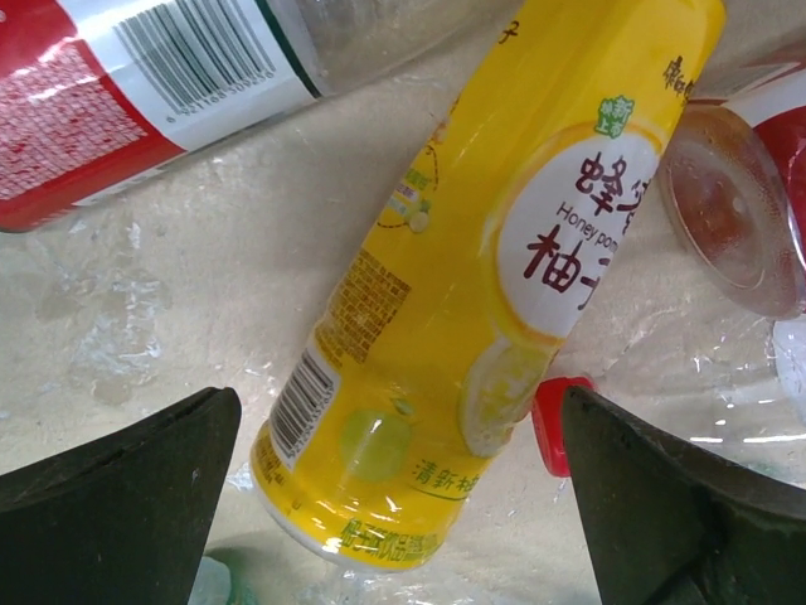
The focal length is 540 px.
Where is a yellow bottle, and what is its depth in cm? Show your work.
Position in the image: (462, 295)
Edges: (387, 203), (581, 311)
Size in the image = √((581 - 387)² + (311 - 203)²) = 222 px
Real size ≈ 5.7 cm
Depth = focal length · real size / size in the image = 540 · 5.7 / 222 = 13.9 cm
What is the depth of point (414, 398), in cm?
13.5
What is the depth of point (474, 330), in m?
0.132
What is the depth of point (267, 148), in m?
0.178
